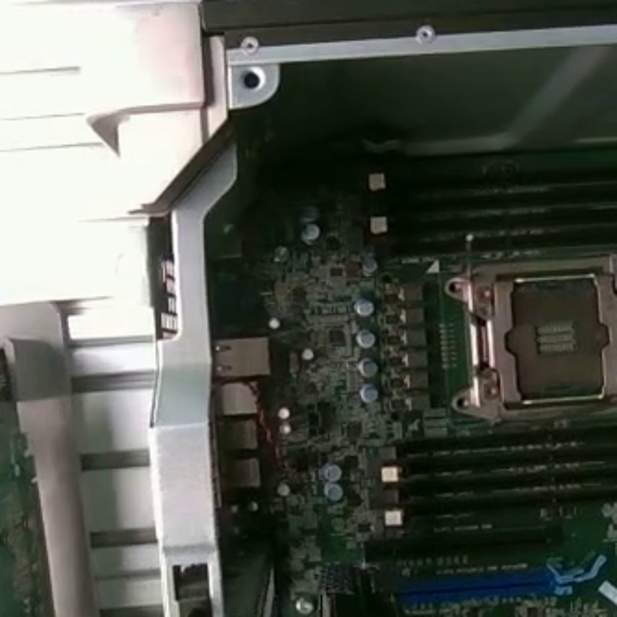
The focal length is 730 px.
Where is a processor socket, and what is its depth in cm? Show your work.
Position in the image: (554, 328)
Edge pixels: (547, 262), (559, 416)
Apparent size = √((559 - 547)² + (416 - 262)²) = 154 px
True size ≈ 7.5 cm
Distance = focal length × true size / apparent size = 730 × 7.5 / 154 = 35.6 cm
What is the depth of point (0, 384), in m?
0.323
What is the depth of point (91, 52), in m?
0.206
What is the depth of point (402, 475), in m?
0.344
